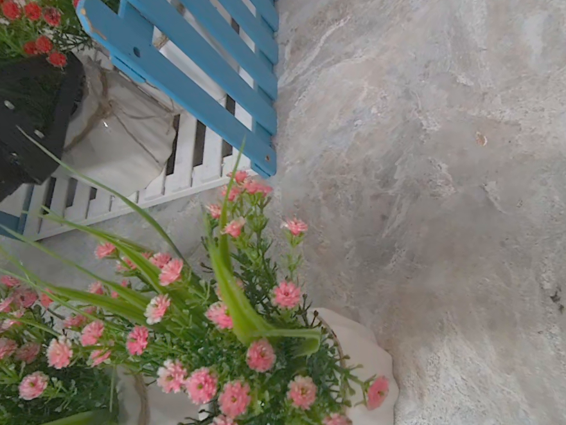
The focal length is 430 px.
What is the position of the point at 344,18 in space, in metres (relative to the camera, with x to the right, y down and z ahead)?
(0.059, -0.169, 0.402)

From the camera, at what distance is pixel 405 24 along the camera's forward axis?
1.182 ft

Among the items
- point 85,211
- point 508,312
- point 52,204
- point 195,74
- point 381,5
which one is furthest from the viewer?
point 52,204

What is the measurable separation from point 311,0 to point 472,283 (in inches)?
12.15

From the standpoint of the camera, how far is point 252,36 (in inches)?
15.79

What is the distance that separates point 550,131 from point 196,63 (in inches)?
9.94

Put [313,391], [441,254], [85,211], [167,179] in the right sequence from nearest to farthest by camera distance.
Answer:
[313,391] → [441,254] → [167,179] → [85,211]

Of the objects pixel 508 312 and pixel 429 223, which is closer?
pixel 508 312

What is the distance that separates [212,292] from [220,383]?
0.130ft

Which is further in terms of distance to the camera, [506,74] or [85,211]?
[85,211]

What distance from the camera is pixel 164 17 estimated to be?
0.309 meters

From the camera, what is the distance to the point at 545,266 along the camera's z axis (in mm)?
237

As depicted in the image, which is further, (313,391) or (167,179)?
(167,179)

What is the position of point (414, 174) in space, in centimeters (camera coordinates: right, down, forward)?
(9.8, -2.6, 31.0)

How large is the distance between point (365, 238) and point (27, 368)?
19.9 centimetres

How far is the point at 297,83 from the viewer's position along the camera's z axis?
0.406 metres

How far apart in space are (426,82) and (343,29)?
0.353ft

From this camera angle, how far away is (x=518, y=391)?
22.6cm

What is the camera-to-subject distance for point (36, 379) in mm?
227

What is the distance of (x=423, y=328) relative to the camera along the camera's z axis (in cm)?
27.0

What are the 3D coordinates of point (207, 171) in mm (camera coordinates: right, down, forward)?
(-61, -33, 413)

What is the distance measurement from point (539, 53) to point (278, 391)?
281 mm

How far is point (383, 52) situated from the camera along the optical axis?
0.363m
